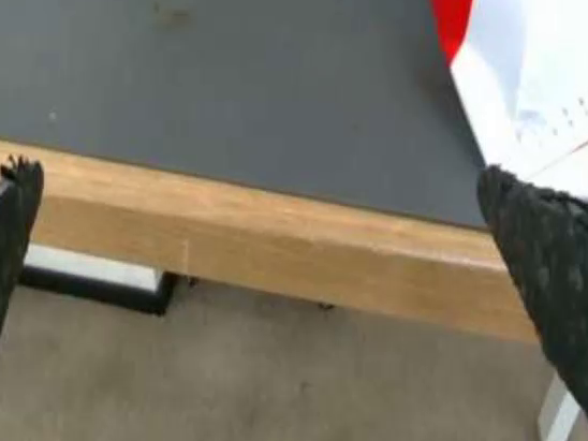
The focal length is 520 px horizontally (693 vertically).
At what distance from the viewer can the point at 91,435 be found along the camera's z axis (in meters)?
1.063

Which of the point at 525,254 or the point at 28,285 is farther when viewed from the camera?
the point at 28,285

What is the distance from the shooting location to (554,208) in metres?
0.109

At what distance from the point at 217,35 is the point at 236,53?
0.024m

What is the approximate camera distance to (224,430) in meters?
1.082

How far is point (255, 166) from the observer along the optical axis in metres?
0.221

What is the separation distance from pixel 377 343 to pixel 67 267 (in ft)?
2.452

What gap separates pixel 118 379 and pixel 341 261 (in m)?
1.062

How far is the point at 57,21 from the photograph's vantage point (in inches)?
12.80

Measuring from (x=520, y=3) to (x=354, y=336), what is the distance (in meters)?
1.090

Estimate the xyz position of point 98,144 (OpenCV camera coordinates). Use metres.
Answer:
(-0.090, -0.026, 0.232)

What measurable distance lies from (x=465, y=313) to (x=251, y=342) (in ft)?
3.421

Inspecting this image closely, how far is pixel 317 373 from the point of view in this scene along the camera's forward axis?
1.169 meters

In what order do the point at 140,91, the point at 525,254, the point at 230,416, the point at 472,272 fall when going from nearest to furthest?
the point at 525,254 < the point at 472,272 < the point at 140,91 < the point at 230,416

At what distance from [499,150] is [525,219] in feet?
0.285

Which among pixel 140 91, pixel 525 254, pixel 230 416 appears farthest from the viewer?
pixel 230 416

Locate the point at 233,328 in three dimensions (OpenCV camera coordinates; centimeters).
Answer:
(-14.3, 18.8, 122.4)

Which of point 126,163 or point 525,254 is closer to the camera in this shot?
point 525,254

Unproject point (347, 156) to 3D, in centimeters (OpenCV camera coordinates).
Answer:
(2.2, -2.1, 22.7)

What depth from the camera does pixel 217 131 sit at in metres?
0.241

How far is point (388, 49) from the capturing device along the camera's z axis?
1.000 feet

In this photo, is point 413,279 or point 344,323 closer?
point 413,279

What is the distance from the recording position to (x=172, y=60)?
291 millimetres
